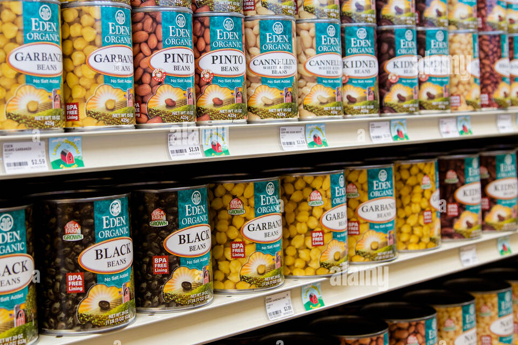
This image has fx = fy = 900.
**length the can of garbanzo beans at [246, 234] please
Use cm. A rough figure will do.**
12

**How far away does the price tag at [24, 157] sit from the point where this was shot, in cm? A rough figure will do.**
78

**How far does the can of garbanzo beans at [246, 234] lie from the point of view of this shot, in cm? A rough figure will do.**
95

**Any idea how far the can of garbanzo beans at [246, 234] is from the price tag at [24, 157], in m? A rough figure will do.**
0.27

